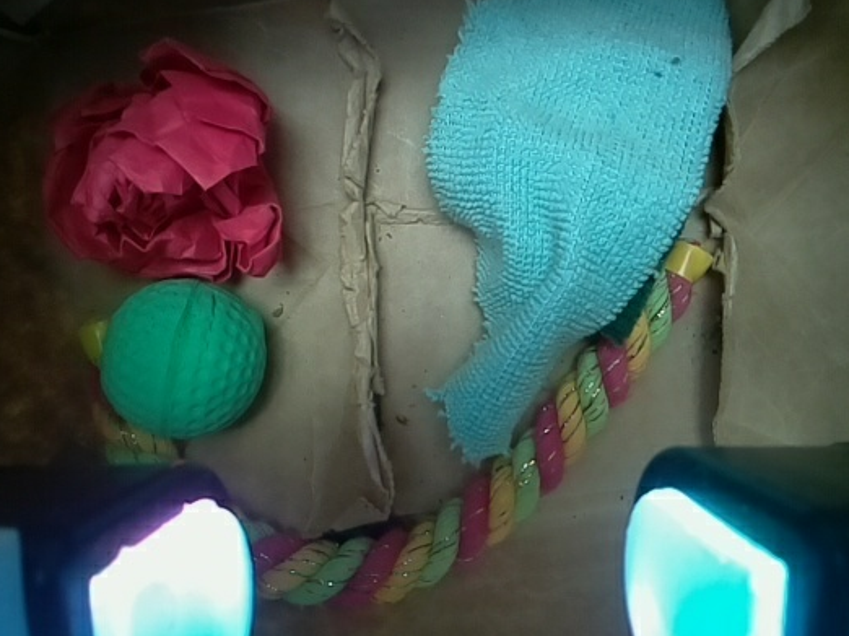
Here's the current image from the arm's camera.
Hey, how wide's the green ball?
about 4.1 cm
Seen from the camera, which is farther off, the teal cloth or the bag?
the bag
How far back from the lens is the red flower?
about 10.9 cm
